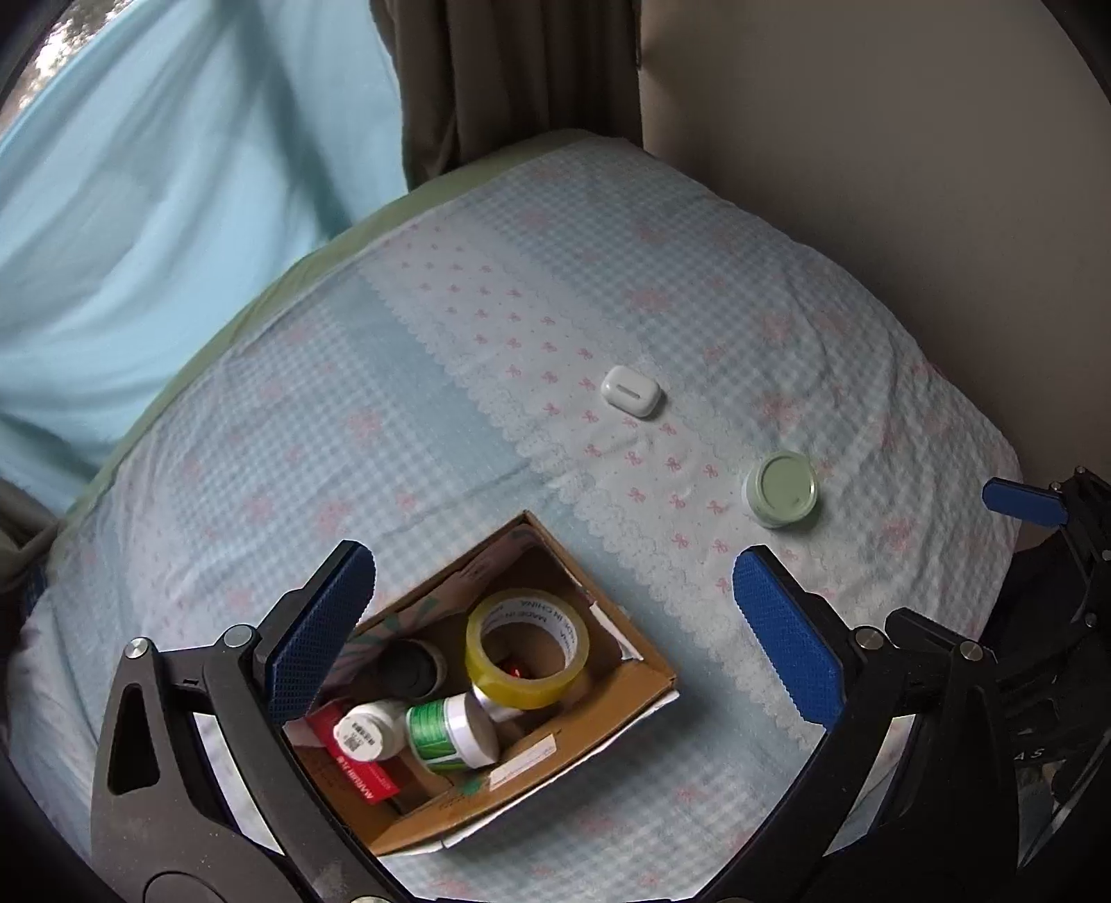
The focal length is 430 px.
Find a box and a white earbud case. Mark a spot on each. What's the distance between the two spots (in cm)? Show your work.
Box: at (653, 667), depth ~ 26.6 cm
White earbud case: at (632, 391), depth ~ 42.0 cm
Difference in the image plane ~ 20.8 cm
Depth difference = 42.0 - 26.6 = 15.4 cm
Distance = sqrt(difference in the image plane**2 + depth difference**2) = sqrt(20.8**2 + 15.4**2) = 25.9 cm
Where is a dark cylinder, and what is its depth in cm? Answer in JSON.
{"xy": [410, 664], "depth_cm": 29.8}
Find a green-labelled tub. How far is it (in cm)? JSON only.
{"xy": [452, 730], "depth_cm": 25.7}
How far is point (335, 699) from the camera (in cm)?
29.1
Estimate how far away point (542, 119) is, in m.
0.681
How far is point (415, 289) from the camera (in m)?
0.510
